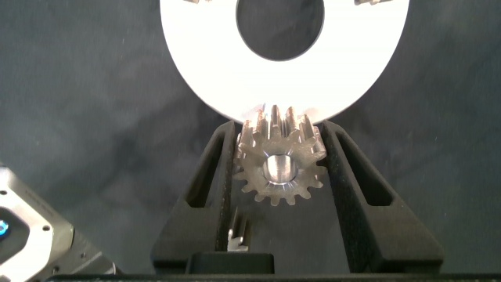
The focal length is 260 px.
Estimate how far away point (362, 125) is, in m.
0.171
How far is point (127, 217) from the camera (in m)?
0.229
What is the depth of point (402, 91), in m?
0.159
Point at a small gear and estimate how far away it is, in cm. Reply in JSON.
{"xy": [280, 149], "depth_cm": 10.3}
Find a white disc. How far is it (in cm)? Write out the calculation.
Pixel: (317, 82)
Edges: (174, 61), (387, 61)
Size in the image = 387 − 174 = 213 px
True size ≈ 12.7 cm
Distance from the camera = focal length × true size / size in the image = 260 × 12.7 / 213 = 15.5 cm
